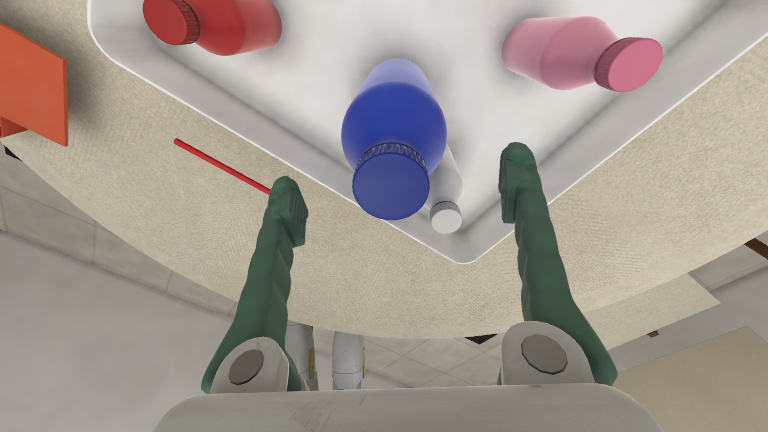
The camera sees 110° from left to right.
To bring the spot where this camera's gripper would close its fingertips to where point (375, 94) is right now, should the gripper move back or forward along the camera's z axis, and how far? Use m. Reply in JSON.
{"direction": "forward", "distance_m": 0.027}

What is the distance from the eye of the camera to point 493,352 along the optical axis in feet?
7.034

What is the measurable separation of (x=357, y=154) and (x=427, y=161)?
0.051 m

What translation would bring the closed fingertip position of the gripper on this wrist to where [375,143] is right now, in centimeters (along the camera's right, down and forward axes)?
(-1.4, -2.6, 0.4)

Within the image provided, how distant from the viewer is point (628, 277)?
0.572 m

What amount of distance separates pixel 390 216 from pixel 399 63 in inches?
8.45

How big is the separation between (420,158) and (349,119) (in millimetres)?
79

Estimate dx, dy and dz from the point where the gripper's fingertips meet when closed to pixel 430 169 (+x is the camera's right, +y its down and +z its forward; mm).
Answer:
(29, -15, 41)

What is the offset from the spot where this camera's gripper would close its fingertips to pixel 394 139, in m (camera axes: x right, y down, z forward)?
(-0.001, -0.028, 0.001)

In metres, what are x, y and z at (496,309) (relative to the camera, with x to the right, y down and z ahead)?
(0.272, 0.226, 0.656)

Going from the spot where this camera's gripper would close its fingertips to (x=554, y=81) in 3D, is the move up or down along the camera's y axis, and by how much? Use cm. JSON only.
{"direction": "up", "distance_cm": 10.0}

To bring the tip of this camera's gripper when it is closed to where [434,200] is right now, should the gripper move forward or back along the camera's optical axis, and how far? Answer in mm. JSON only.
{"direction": "forward", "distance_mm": 131}

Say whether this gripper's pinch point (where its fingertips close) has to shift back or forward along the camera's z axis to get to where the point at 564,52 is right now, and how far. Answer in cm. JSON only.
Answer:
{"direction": "forward", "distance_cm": 4.9}

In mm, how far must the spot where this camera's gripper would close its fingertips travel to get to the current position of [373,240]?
381

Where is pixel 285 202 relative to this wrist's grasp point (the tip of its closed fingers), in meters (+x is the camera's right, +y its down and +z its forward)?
(-0.063, 0.014, -0.023)

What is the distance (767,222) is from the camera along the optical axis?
47.9 centimetres

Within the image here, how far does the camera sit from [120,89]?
40.3 cm

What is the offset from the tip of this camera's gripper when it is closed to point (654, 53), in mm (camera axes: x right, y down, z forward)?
(168, -84, 1)

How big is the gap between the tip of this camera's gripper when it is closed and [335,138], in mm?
283

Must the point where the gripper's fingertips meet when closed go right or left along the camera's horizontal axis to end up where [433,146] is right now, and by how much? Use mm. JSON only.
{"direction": "right", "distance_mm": 29}
